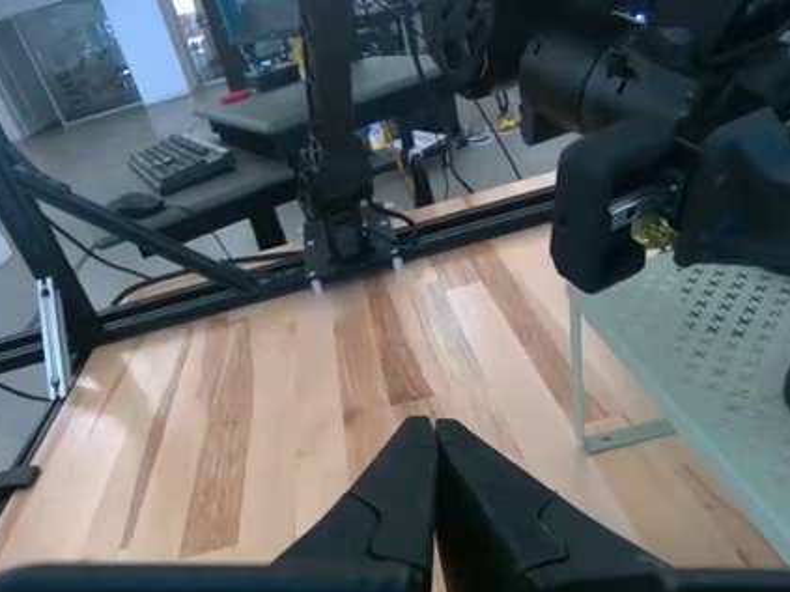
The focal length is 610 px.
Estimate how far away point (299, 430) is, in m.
0.529
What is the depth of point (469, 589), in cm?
7.8
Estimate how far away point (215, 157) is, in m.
1.074
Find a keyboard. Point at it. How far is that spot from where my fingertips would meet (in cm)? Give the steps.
Where the fingertips would meet: pixel (435, 443), depth ≈ 10.9 cm
Keyboard: pixel (182, 159), depth ≈ 111.8 cm
Forward = object depth − fingertip depth = 111.8 − 10.9 = 100.9 cm
Right of the fingertips ≈ -37.0 cm
Down from the fingertips ≈ -35.2 cm
Distance = √(forward² + right² + down²) = √(100.9² + (-37.0)² + (-35.2)²) = 113.1 cm
